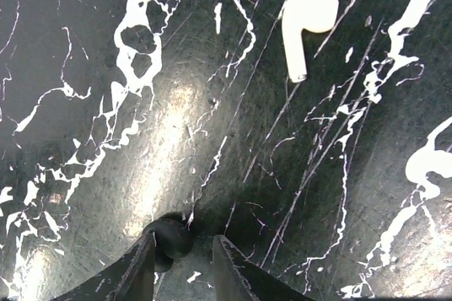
Input: Depth of the white earbud at column 312, row 12 from the viewer? I need it in centimetres.
Output: 11.3 centimetres
Input: Which way must you shift to be aligned with the white earbud at column 312, row 12: left or right?
Output: Right
